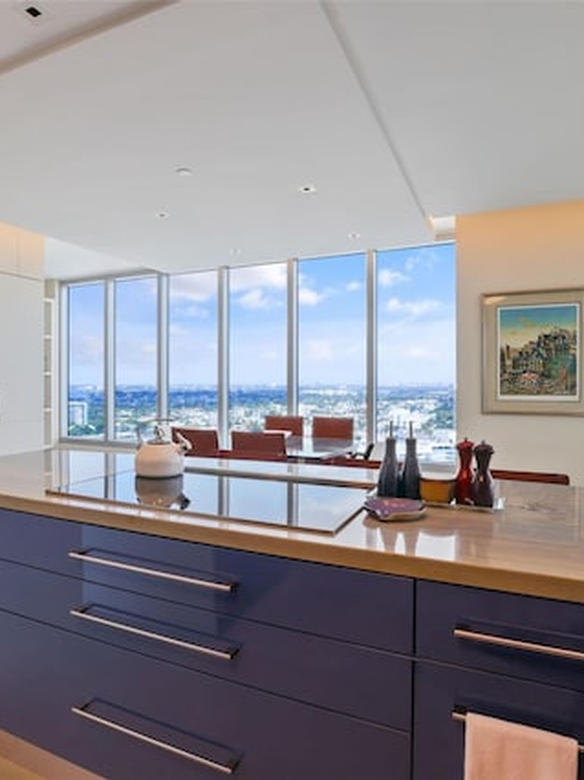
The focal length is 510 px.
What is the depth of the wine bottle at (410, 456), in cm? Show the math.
Endpoints: (411, 421), (411, 499)
Actual span ≈ 22.0 cm
Span in pixels = 499 − 421 = 78 px
Distance = focal length × actual span / span in pixels = 510 × 22.0 / 78 = 143.8 cm
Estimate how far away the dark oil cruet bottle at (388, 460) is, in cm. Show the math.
Endpoints: (390, 425), (388, 497)
Actual span ≈ 20.8 cm
Span in pixels = √((390 − 388)² + (497 − 425)²) = 72 px
Distance = focal length × actual span / span in pixels = 510 × 20.8 / 72 = 147.3 cm
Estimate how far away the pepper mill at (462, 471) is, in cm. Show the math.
Endpoints: (465, 438), (462, 504)
Actual span ≈ 18.9 cm
Span in pixels = √((465 − 462)² + (504 − 438)²) = 66 px
Distance = focal length × actual span / span in pixels = 510 × 18.9 / 66 = 146.0 cm
